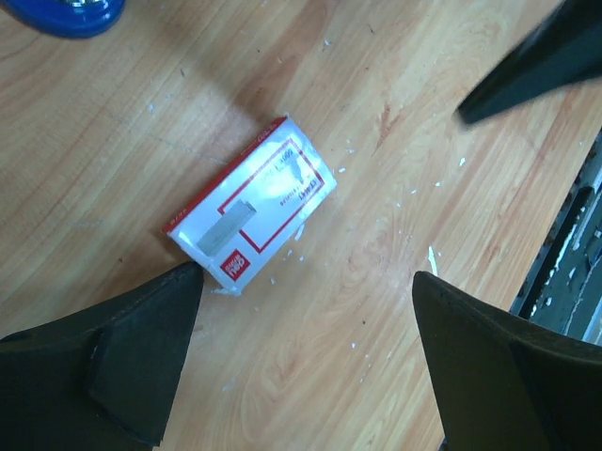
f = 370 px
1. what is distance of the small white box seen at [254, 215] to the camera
0.149 m.
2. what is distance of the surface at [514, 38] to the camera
0.243 m.
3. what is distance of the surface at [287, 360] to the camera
0.187 m.
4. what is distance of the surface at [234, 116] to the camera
0.151 m.
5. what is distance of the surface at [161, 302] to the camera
0.110 m.
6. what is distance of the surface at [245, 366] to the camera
0.174 m.
